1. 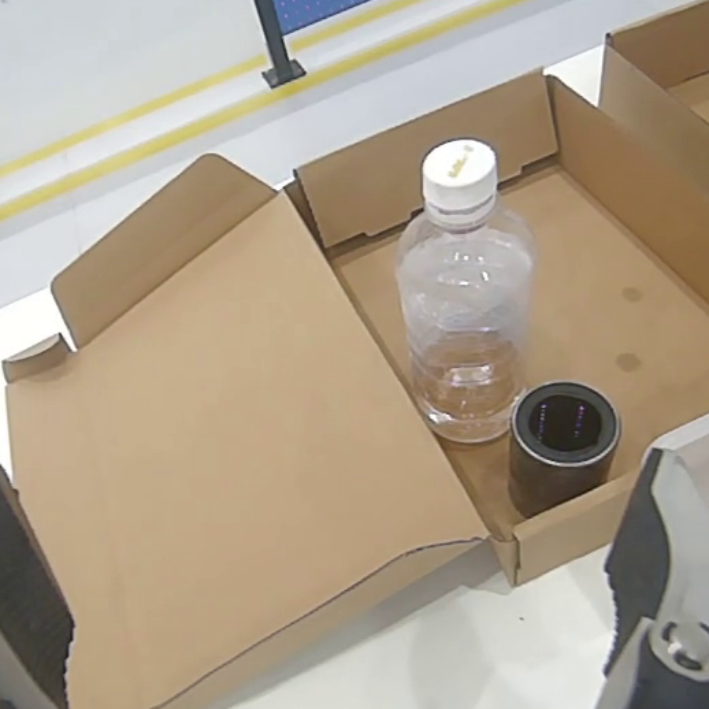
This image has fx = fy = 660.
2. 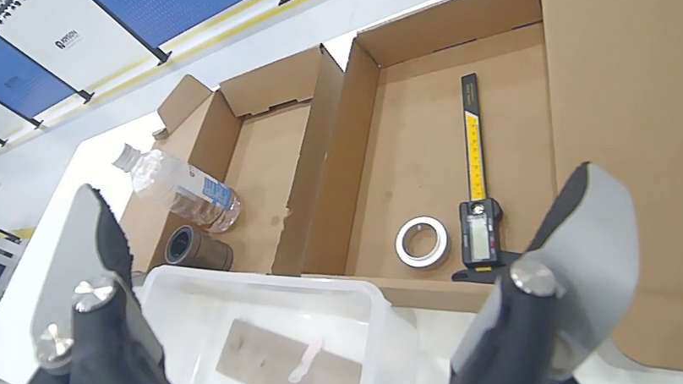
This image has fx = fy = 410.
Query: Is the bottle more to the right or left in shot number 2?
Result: left
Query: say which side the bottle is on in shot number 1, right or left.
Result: right
